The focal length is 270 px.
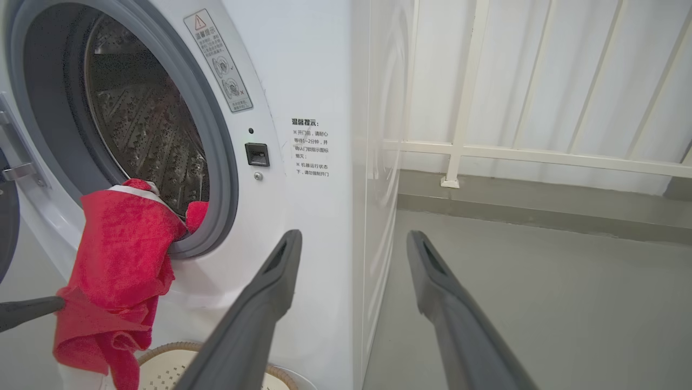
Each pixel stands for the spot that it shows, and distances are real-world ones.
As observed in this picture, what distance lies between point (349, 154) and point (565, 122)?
1086 mm

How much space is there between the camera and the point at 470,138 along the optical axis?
40.80 inches

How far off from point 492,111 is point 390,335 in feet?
2.828

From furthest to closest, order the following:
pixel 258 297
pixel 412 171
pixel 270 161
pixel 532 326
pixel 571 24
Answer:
pixel 412 171, pixel 571 24, pixel 532 326, pixel 270 161, pixel 258 297

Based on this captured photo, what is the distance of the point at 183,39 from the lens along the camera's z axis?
21.5 cm

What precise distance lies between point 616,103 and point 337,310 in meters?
1.173

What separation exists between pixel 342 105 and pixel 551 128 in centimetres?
107.8

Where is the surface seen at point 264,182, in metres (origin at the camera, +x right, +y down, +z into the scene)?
(-0.079, -0.012, 0.259)

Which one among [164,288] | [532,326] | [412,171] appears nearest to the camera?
[164,288]

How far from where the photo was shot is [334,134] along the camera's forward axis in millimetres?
196

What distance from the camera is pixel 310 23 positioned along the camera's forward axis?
16.8 centimetres

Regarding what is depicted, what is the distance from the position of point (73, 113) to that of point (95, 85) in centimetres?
5.4

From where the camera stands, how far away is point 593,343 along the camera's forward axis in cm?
52.3

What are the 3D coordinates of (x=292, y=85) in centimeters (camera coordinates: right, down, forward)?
(-3.8, -7.8, 18.9)

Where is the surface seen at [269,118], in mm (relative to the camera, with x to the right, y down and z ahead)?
(-65, -65, 225)

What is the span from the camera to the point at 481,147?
966 mm

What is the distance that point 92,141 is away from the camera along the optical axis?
393 mm

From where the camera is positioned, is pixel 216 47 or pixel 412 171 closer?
pixel 216 47

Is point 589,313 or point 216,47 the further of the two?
point 589,313

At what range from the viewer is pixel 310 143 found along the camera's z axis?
0.206 metres

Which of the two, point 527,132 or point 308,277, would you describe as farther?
point 527,132

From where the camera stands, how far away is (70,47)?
0.311 metres

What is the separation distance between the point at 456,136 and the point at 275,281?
3.314ft
